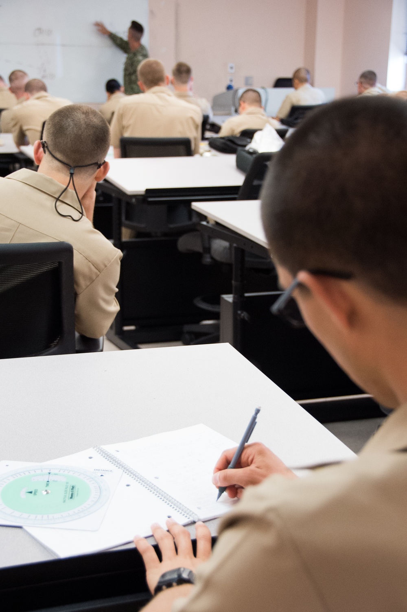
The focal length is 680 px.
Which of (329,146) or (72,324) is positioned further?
(72,324)

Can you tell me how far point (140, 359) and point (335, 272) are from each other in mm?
895

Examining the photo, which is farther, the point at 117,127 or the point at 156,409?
the point at 117,127

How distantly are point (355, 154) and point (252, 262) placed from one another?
8.02 feet

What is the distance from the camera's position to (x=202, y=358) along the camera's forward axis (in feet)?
4.50

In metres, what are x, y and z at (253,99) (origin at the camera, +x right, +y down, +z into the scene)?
(0.38, -1.54, 5.09)

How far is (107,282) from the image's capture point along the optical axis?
1.84 meters

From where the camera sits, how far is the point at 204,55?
10109 millimetres

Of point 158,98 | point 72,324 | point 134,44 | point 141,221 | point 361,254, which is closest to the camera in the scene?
point 361,254

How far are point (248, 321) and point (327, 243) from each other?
7.08 ft

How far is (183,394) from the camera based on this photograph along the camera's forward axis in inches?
47.4

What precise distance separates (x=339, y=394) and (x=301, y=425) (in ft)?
5.87

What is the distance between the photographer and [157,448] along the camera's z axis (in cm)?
101

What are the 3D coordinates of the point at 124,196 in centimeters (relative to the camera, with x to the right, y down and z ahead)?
(-37, -51, 315)

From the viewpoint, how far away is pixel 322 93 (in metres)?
8.97

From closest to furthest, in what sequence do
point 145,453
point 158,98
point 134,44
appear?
point 145,453
point 158,98
point 134,44

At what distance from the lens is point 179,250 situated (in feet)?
11.1

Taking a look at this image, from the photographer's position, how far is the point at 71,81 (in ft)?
30.6

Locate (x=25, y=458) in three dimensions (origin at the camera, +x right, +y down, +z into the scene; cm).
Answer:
(-26, 22, 97)

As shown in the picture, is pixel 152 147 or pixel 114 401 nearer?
pixel 114 401

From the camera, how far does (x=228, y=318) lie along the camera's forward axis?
269 cm

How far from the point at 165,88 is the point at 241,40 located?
619cm

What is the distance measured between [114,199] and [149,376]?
2.29 metres
